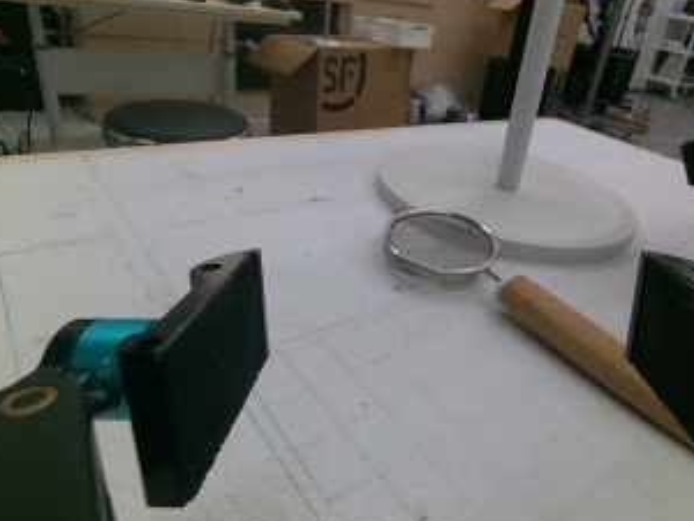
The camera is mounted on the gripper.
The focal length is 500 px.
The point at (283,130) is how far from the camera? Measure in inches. It's roughly 77.5 in from the lens.
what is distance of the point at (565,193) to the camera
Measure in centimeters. Maybe 40.8 cm.
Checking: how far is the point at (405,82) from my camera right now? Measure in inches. Maybe 80.2 in.
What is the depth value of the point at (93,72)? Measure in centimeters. Its depth is about 172.9 cm.
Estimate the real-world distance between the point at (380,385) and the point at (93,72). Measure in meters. The distance is about 1.856 m.
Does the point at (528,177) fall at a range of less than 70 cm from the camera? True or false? true
